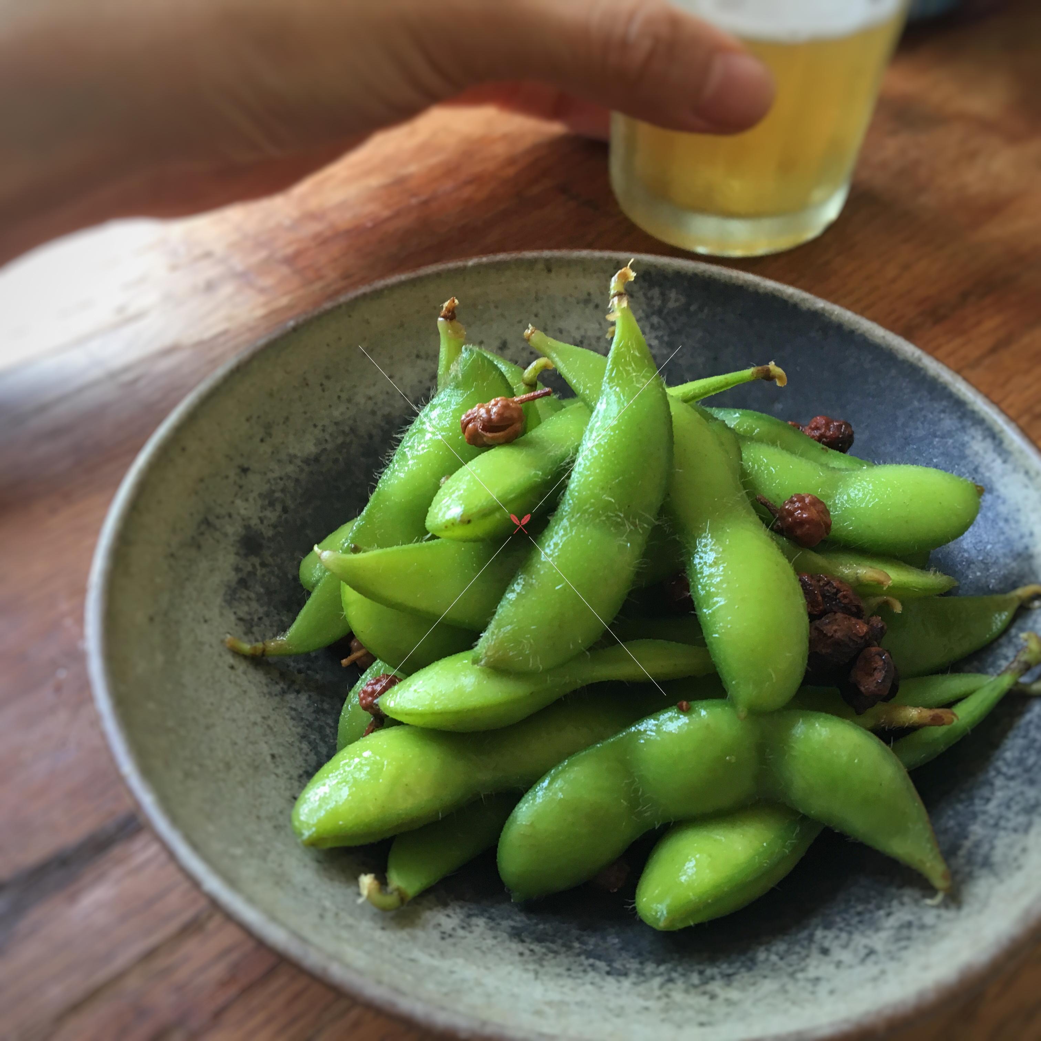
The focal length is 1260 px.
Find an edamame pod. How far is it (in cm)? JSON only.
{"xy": [708, 786], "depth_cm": 16.0}
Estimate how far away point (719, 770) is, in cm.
15.9
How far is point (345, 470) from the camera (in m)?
0.211
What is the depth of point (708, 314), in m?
0.217
